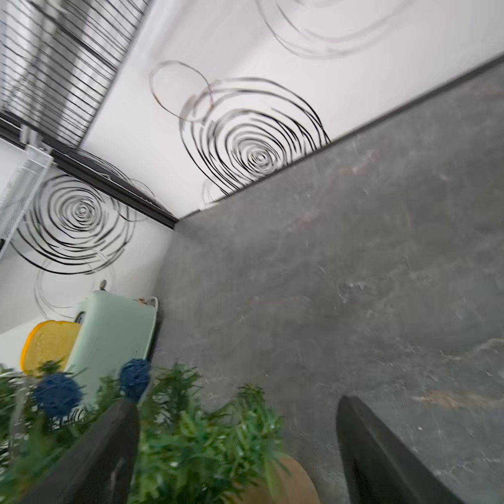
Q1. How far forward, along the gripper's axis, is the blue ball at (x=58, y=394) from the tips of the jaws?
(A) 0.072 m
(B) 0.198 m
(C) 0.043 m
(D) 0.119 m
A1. A

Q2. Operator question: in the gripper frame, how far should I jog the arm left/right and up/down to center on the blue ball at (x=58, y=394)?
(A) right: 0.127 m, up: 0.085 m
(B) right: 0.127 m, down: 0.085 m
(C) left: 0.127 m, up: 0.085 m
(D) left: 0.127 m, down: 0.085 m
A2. D

